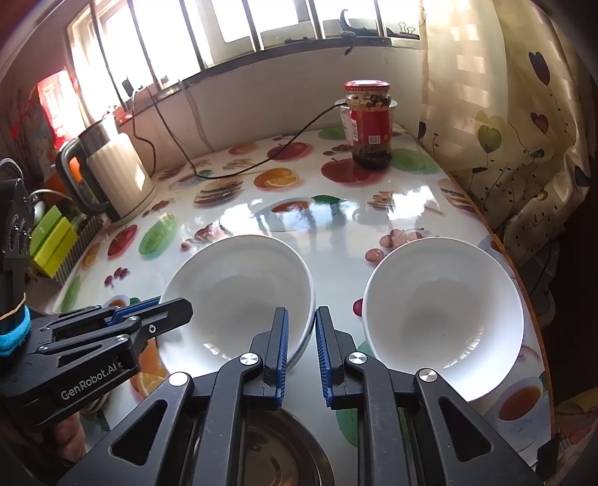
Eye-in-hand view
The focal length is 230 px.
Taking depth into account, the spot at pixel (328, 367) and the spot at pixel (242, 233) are 23 cm apart.
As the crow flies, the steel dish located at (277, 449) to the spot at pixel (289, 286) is 12 cm.
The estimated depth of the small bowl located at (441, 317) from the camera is 14 cm.
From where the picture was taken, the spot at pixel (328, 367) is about 7 cm away.
